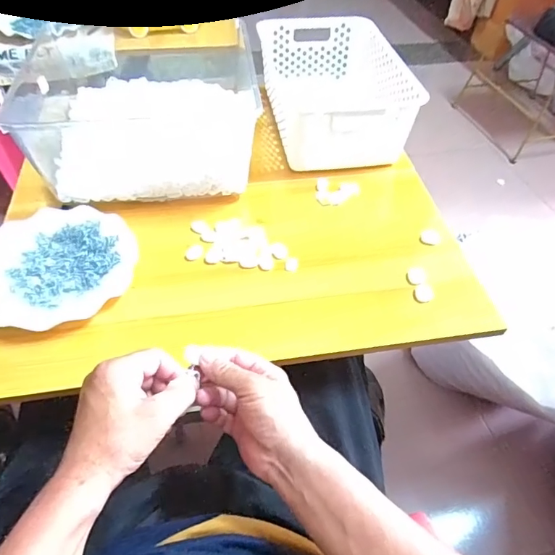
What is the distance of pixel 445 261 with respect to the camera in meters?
0.561

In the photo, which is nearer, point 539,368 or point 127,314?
point 127,314

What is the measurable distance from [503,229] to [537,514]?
1.963 feet

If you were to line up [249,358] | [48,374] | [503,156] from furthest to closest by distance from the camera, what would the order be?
[503,156] > [48,374] > [249,358]

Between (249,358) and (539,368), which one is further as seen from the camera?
(539,368)

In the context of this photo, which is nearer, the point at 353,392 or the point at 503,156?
the point at 353,392

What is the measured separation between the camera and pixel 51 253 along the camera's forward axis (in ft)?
1.776

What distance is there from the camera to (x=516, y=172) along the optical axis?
5.040 ft

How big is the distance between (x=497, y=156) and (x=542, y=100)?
1.445ft

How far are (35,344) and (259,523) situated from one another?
299 mm

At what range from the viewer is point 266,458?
35.4 centimetres

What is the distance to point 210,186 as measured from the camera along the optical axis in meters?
0.592

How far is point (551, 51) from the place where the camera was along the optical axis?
1.691m

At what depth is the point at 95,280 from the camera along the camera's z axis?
51.7cm

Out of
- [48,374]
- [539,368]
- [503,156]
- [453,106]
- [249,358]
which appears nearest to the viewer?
[249,358]

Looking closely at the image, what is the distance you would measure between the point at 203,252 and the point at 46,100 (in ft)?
1.269

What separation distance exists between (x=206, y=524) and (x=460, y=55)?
102.61 inches

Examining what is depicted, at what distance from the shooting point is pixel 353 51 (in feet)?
2.655

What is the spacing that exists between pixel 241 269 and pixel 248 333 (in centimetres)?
8.2

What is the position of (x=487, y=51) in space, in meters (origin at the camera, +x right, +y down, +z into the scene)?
(1.009, -1.082, 2.102)

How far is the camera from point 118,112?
2.295ft

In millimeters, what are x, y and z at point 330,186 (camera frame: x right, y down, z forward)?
(79, -136, 654)

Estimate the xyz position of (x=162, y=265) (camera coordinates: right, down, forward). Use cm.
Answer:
(-14.1, -1.5, 53.8)
